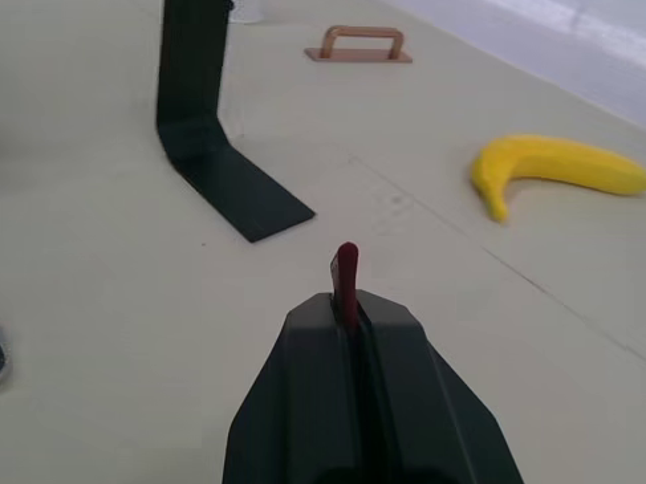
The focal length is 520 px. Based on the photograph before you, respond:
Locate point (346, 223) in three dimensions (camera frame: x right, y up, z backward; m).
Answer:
(0.015, 0.012, -0.339)

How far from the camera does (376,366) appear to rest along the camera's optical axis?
70mm

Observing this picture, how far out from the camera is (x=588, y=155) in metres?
0.442

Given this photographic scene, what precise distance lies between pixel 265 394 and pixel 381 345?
0.68 inches

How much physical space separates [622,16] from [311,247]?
636 mm

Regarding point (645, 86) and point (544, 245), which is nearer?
point (544, 245)

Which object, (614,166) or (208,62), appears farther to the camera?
(614,166)

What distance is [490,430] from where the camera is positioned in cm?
6.6

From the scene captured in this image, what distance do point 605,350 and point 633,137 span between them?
1.247 ft

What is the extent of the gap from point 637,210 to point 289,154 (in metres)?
0.295

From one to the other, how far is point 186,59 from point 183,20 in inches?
1.02

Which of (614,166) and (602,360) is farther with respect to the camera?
(614,166)

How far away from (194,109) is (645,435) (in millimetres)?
322

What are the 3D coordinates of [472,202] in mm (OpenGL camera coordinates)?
(111, 29, -396)

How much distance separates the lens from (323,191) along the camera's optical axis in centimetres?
36.2

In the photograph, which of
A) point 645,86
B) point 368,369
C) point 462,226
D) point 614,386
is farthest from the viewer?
point 645,86

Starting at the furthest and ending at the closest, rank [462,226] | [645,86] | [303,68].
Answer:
1. [645,86]
2. [303,68]
3. [462,226]

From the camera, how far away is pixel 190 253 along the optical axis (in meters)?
0.282

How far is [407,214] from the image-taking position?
1.194 ft

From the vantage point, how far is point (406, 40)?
675mm

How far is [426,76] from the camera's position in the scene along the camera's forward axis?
1.923 feet

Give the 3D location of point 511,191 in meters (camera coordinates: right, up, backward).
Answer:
(0.148, 0.040, -0.423)

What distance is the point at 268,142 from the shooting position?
394mm
